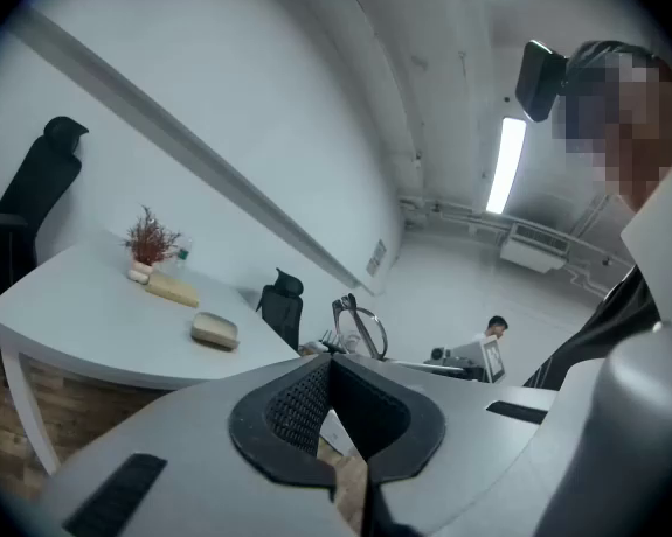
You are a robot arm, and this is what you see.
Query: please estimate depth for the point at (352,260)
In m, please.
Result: ~2.245 m
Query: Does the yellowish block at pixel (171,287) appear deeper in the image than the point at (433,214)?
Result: No
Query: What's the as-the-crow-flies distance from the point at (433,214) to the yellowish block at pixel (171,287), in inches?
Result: ~133.1 in
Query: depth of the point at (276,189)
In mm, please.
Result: ~1179 mm
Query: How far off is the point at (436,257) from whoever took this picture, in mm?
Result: ~2970 mm
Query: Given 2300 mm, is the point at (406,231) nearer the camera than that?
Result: No
